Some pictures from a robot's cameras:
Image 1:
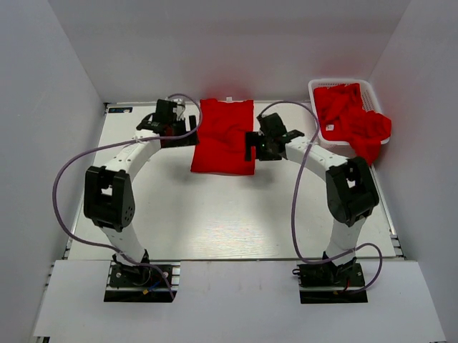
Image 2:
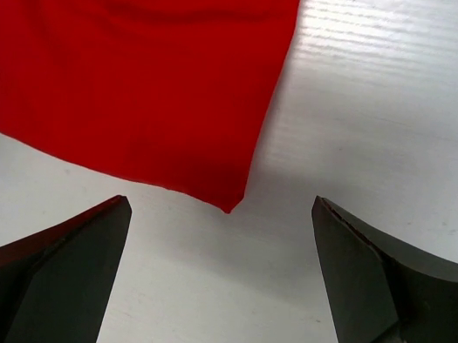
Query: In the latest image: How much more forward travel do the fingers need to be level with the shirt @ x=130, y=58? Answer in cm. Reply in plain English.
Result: Roughly 9cm ahead of the tips.
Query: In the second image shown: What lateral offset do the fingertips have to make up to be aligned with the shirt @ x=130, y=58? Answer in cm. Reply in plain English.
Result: Looks like 6cm left.
